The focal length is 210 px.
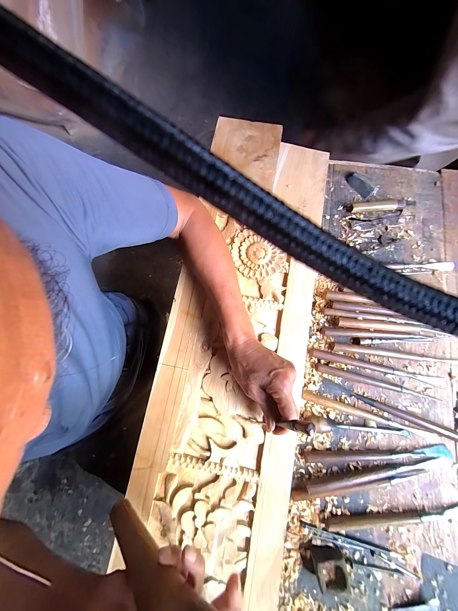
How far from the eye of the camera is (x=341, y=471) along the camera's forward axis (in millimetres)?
381

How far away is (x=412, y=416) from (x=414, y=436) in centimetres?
3.5

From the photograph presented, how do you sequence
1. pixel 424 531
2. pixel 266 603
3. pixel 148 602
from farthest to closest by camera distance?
pixel 424 531 → pixel 266 603 → pixel 148 602

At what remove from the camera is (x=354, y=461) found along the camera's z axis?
38.3cm

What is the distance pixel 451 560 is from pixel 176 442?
19.52 inches

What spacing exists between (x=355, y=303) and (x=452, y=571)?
46.1cm

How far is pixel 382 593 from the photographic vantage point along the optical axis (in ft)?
1.128

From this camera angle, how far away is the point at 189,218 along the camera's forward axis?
329 millimetres

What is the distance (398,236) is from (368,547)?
595 mm

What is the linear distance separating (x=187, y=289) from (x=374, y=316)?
380mm

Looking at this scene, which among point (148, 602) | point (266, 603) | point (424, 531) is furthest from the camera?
point (424, 531)

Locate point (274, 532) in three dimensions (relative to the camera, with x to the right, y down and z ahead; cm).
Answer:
(6.9, 34.8, 32.3)

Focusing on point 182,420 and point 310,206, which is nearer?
point 182,420

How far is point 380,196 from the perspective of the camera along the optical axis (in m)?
0.498

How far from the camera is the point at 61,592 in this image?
21.3 cm

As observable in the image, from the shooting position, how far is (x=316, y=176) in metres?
0.443

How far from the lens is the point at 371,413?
39.3 centimetres

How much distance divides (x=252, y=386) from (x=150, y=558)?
20.6 centimetres

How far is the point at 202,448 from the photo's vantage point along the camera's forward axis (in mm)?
348

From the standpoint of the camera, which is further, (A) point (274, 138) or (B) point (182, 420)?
(A) point (274, 138)

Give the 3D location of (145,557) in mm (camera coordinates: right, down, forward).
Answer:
(-90, 269, 224)

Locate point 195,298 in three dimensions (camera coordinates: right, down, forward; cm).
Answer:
(-6.4, -1.3, 39.7)
